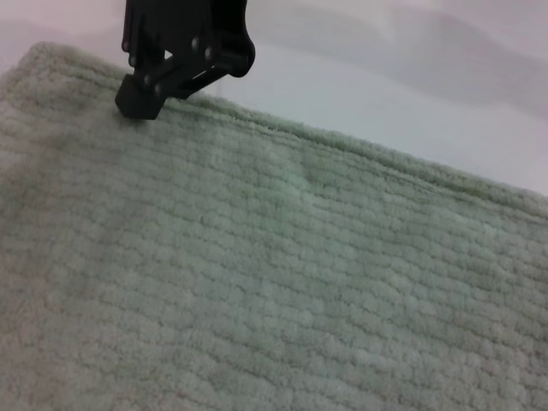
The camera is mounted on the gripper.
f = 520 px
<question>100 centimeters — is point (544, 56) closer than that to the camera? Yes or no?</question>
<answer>Yes.</answer>
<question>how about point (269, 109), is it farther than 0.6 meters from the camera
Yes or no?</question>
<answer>No.</answer>
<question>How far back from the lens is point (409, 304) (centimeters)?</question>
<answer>24.2</answer>
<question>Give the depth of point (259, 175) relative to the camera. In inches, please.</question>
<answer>10.9</answer>
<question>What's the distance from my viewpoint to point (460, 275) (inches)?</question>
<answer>10.1</answer>
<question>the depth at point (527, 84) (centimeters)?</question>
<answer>38.0</answer>
